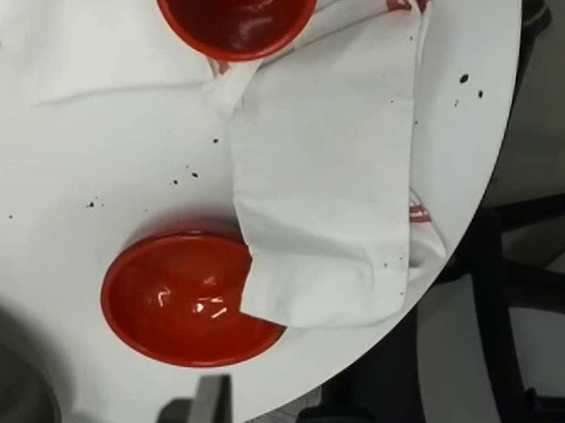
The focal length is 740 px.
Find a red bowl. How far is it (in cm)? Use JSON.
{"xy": [235, 1], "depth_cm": 49.4}
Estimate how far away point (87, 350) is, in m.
0.772
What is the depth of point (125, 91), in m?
0.551
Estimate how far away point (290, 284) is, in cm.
62.3
